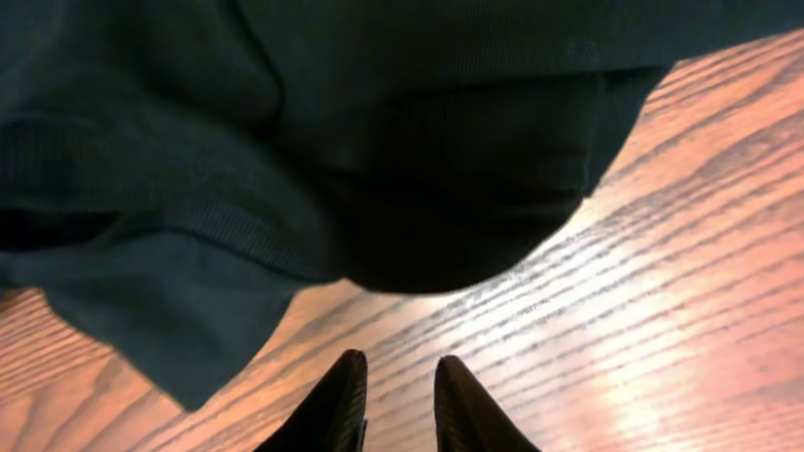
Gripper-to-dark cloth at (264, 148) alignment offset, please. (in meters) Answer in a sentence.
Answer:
Translate 0.039 metres to the left and 0.041 metres up.
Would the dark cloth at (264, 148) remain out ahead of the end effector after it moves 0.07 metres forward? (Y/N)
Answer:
N
